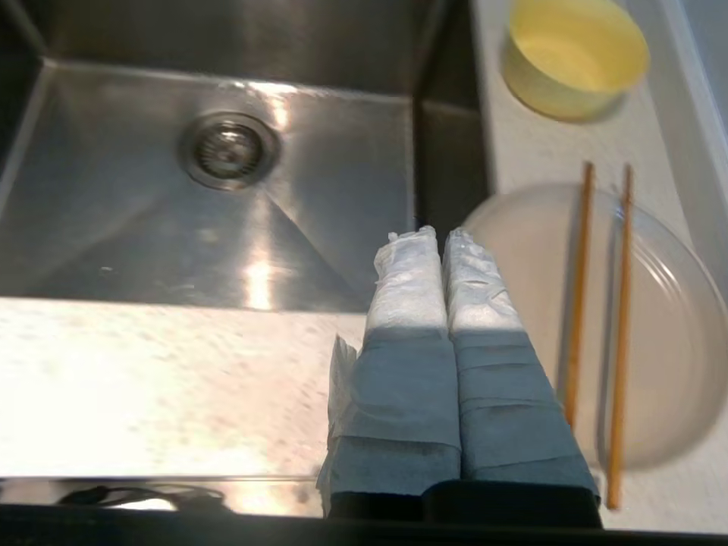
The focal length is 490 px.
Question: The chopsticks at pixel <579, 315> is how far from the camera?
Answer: 12.7 in

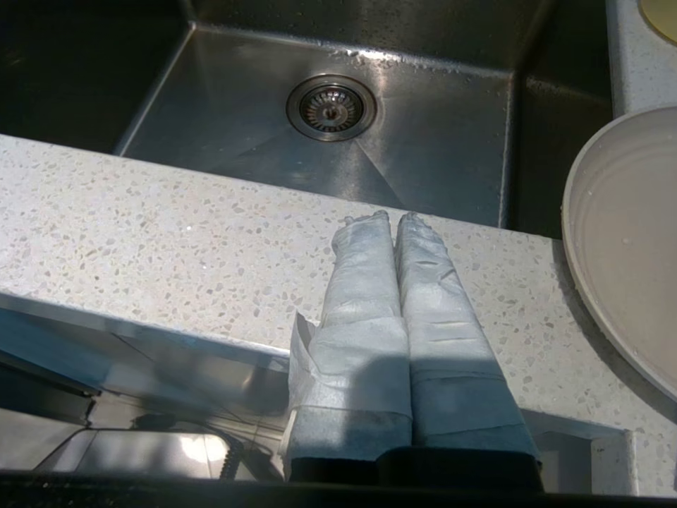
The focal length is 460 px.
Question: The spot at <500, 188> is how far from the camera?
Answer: 20.6 in

